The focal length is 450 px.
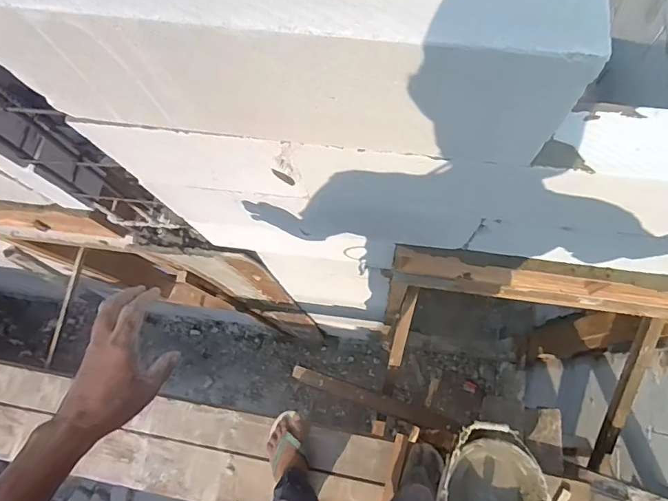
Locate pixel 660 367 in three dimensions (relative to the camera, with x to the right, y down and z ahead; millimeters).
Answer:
(1141, 404, 1527)

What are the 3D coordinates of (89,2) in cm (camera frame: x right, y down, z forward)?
(-21.3, -21.8, 39.3)

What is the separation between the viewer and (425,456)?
4.331 feet

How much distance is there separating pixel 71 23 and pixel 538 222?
72.8cm

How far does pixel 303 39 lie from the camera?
37.4cm

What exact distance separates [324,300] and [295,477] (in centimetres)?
83.8

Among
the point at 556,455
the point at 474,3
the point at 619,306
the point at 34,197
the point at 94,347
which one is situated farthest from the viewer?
the point at 556,455

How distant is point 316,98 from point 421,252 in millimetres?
573

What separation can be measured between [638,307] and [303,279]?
1.234m

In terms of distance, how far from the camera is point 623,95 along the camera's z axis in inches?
75.76

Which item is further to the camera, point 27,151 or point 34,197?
point 34,197

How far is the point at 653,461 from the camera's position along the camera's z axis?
1.523 metres

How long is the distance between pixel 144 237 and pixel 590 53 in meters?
1.105

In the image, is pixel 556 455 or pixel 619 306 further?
pixel 556 455

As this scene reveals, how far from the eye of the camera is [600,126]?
535 millimetres

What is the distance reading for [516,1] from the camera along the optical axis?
354 mm

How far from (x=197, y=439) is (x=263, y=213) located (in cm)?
90.7

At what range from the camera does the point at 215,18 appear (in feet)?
1.227

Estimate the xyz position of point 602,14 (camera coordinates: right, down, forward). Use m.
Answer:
(0.218, -0.192, 0.342)

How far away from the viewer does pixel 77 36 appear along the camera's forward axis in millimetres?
426

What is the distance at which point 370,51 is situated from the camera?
1.232ft

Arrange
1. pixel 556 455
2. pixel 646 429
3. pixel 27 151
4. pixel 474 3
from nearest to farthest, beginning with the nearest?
1. pixel 474 3
2. pixel 27 151
3. pixel 556 455
4. pixel 646 429

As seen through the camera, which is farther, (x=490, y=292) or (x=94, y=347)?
(x=490, y=292)
